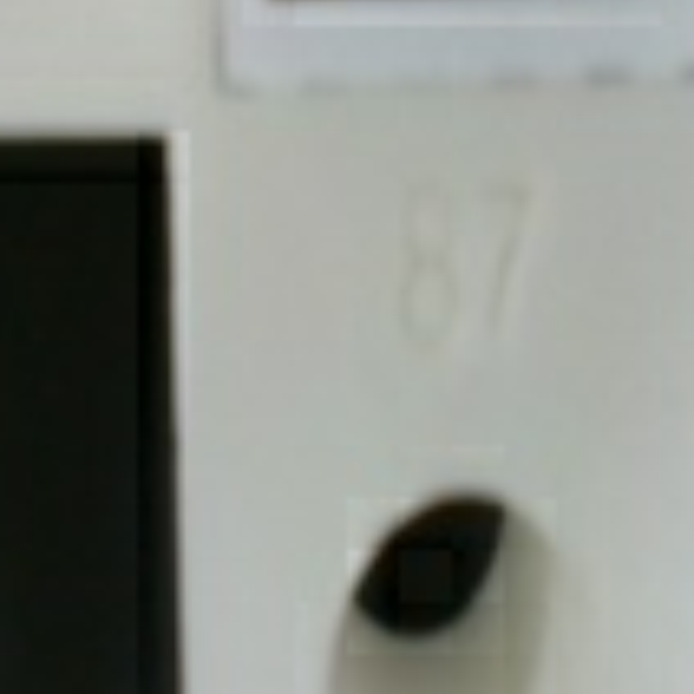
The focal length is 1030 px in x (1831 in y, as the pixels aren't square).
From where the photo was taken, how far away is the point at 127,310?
10.3cm

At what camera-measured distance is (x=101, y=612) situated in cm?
10.7

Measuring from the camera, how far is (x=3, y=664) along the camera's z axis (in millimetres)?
107

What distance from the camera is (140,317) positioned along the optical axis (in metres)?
0.104

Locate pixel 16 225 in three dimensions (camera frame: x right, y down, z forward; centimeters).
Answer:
(-3.2, -0.7, 10.2)

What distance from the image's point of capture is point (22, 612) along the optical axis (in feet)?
0.349

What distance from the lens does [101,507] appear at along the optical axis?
0.346 feet

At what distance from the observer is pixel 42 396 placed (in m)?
0.104

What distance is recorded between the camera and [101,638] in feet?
0.351

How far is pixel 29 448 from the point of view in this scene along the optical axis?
0.104 meters
